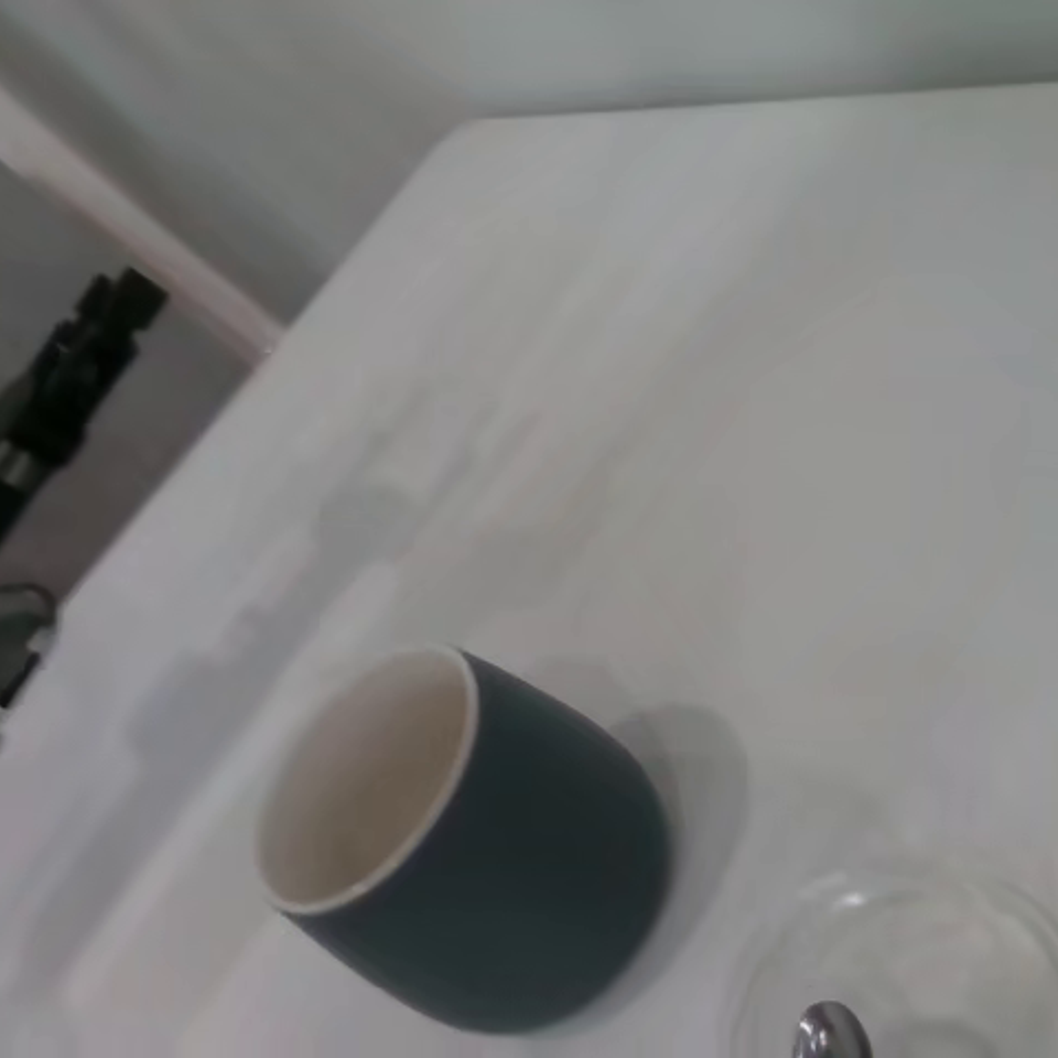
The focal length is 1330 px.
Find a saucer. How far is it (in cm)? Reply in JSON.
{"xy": [955, 929], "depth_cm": 30.6}
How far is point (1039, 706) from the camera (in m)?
0.33
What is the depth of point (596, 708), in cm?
42.6
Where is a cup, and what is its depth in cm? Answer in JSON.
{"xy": [459, 838], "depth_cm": 31.5}
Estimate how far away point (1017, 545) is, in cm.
35.9
